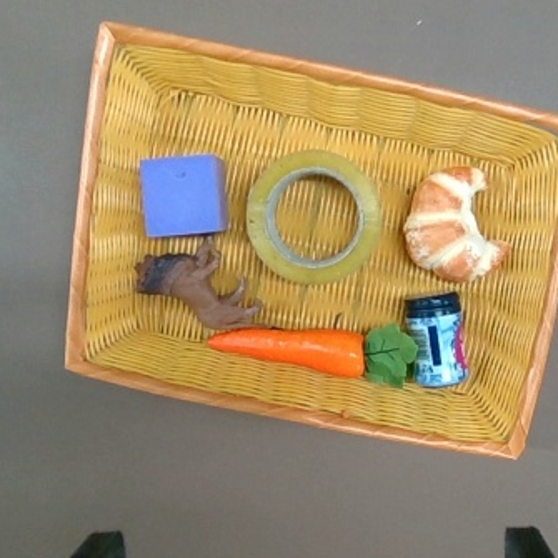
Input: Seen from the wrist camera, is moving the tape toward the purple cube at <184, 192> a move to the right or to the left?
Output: Left
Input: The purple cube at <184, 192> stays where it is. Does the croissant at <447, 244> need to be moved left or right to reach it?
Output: Left
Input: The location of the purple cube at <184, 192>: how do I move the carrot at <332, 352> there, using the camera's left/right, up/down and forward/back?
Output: Left 0.117 meters; up 0.131 meters; back 0.048 meters
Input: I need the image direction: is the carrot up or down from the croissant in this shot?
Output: Down
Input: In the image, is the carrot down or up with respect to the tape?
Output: Down
